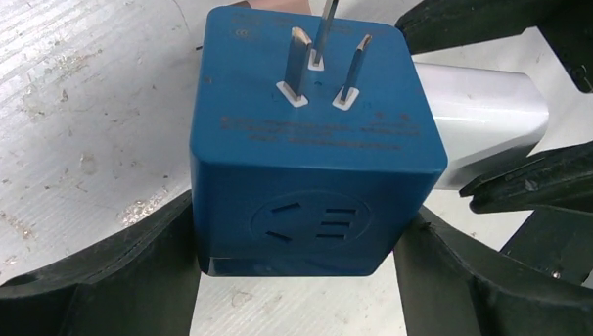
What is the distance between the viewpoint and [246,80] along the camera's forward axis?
0.104m

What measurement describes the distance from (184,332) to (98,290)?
5.4cm

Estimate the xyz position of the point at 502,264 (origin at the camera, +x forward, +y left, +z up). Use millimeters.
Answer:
(83, -41, -19)

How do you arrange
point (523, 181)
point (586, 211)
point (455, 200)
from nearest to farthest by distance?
point (523, 181) → point (586, 211) → point (455, 200)

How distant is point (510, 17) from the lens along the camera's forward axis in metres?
0.159

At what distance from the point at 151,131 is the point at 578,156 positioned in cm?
17.9

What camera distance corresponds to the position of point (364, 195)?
101 mm

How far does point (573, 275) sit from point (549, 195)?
363 millimetres

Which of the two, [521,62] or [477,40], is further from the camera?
[521,62]

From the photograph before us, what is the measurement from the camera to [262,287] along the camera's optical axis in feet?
0.843

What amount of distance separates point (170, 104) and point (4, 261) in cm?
10.1

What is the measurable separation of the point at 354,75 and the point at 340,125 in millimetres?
14

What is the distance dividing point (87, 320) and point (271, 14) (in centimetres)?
9.1

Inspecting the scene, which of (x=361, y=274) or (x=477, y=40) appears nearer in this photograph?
(x=361, y=274)

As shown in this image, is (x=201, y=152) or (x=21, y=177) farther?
(x=21, y=177)

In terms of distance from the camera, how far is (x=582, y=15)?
161 millimetres

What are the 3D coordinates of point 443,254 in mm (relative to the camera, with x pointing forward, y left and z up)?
(89, -31, -18)

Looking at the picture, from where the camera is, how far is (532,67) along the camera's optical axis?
0.330m

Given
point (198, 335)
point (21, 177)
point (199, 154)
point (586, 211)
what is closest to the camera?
point (199, 154)

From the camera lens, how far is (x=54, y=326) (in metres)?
0.064

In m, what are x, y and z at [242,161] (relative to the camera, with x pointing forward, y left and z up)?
(0.090, 0.011, 0.002)

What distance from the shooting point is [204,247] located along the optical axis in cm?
11.8

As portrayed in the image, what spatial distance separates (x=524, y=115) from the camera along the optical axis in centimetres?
12.2
